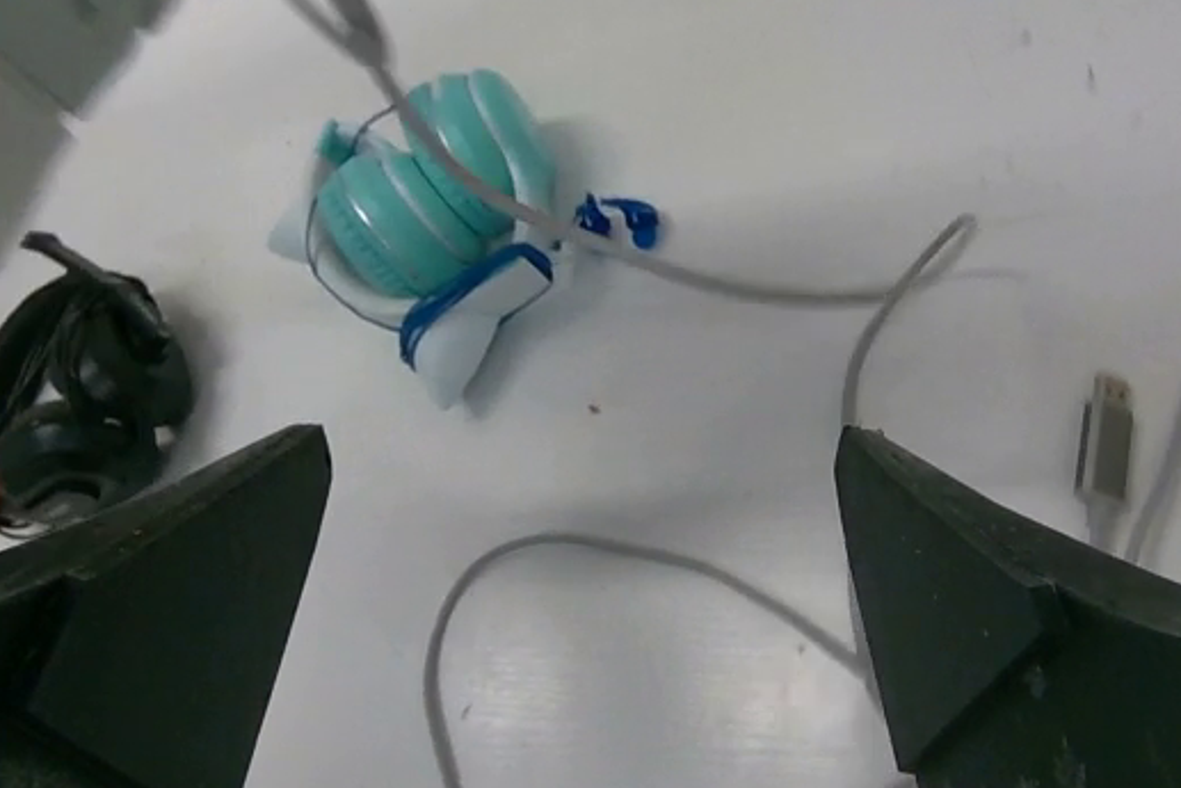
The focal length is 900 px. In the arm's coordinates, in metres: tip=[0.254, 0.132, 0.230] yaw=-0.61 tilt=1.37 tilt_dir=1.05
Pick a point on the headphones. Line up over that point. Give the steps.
Headphones: pixel (39, 464)
Where the gripper would land: (865, 639)
Error right in the picture ≈ -0.398 m
Error up in the picture ≈ 0.101 m
Picture right, in the arm's axes = (cos(yaw), sin(yaw)) = (cos(-0.61), sin(-0.61)) = (0.820, -0.573)
Picture up, in the arm's axes = (-sin(yaw), cos(yaw)) = (0.573, 0.820)
Move = error right × picture right + error up × picture up = -0.398 × (0.820, -0.573) + 0.101 × (0.573, 0.820) = (-0.268, 0.311) m
Target = tip + move = (0.254, 0.132) + (-0.268, 0.311) = (-0.014, 0.443) m
Length of the move = √((-0.268)² + 0.311²) = 0.411 m
Already lined up (within 0.02 m)? 0.411 ≥ 0.02, so no
